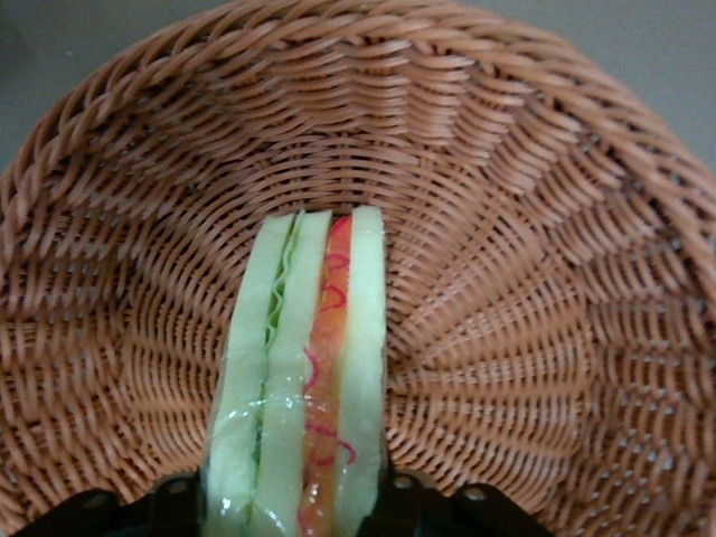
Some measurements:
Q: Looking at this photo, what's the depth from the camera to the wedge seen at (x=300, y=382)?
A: 12.5 centimetres.
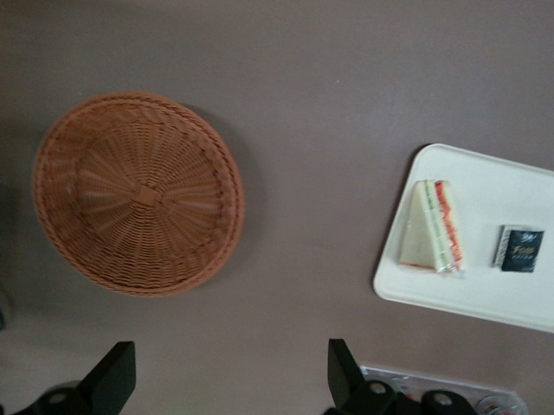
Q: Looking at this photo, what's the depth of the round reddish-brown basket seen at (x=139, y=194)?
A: 50.8 centimetres.
